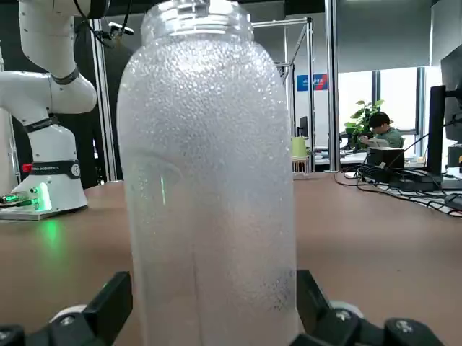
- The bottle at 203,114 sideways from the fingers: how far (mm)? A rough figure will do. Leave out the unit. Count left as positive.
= +3
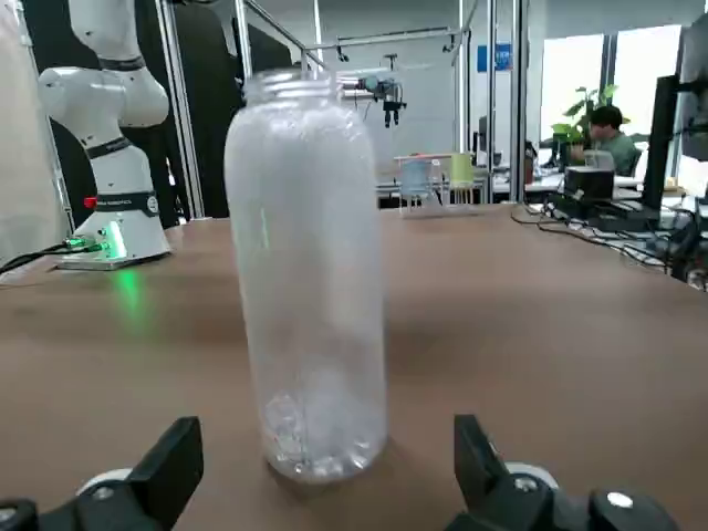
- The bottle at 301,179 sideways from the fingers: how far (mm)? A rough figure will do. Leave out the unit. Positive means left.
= +20
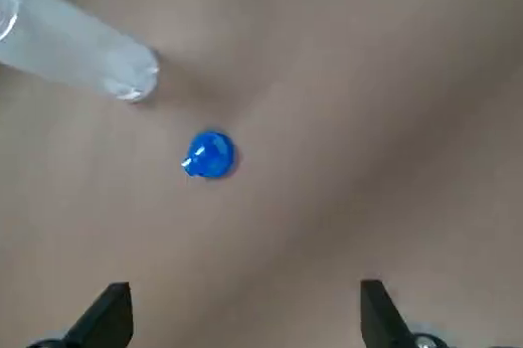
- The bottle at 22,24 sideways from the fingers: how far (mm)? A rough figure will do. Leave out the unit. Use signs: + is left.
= +233
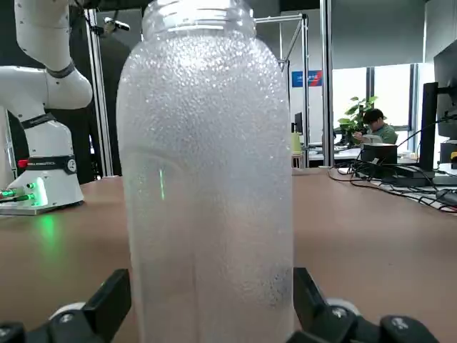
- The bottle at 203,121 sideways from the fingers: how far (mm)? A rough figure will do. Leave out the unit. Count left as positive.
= +2
